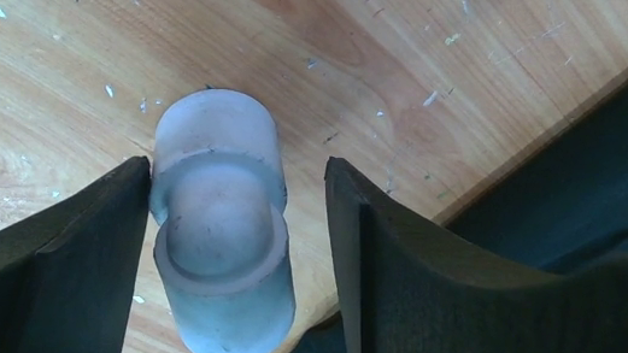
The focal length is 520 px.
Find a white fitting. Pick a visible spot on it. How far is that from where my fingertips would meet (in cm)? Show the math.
Where the fingertips would meet: at (236, 171), depth: about 14.9 cm
White fitting: at (217, 169), depth: about 12.4 cm
Forward = object depth - fingertip depth = 12.4 - 14.9 = -2.5 cm
Right of the fingertips: about -0.4 cm
Down from the fingertips: about -0.4 cm
Distance = sqrt(forward^2 + right^2 + down^2) = sqrt((-2.5)^2 + (-0.4)^2 + (-0.4)^2) = 2.6 cm
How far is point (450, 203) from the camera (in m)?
0.188
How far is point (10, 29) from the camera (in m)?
0.136
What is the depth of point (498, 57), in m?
0.155
